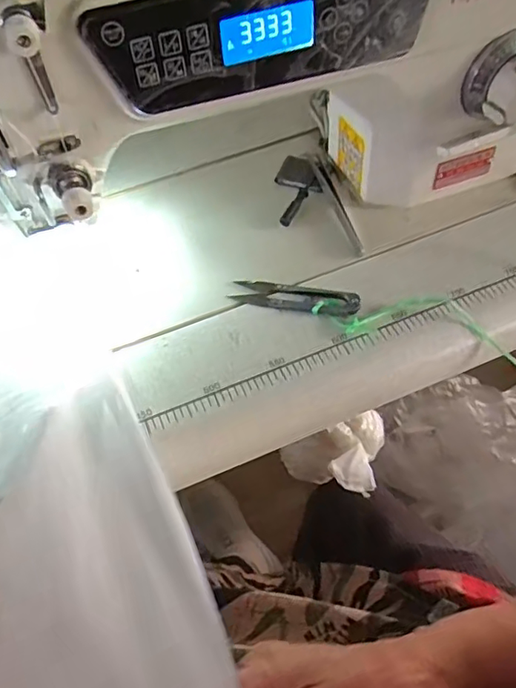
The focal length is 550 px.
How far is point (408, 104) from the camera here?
38.9 cm

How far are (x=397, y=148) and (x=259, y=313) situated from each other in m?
0.16

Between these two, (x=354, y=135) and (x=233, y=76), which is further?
(x=354, y=135)

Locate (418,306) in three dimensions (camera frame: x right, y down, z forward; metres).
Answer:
(0.118, -0.027, 0.405)

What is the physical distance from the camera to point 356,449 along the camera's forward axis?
0.54 meters

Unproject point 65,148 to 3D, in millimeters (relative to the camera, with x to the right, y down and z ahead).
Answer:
(-114, -116, 327)

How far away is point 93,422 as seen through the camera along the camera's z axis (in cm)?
35.7

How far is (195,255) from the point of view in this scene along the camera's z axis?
18.19 inches

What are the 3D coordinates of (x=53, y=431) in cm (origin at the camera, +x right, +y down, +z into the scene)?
(-12.8, 5.5, 34.6)

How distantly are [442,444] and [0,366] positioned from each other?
2.191ft

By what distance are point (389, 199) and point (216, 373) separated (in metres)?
0.21

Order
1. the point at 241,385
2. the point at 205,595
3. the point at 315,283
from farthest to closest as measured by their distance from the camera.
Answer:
the point at 315,283, the point at 241,385, the point at 205,595

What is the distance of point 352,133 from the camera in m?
0.44

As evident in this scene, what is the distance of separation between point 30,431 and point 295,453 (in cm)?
30.7

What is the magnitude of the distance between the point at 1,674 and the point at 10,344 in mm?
213

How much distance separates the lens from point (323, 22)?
0.32m

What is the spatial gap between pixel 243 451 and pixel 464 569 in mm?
231

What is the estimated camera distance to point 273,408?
377 mm

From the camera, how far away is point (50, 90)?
301 mm

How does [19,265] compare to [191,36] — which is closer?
[191,36]

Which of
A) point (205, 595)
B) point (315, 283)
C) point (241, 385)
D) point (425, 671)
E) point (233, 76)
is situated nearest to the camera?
point (425, 671)

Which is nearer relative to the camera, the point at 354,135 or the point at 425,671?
the point at 425,671

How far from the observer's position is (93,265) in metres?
0.46
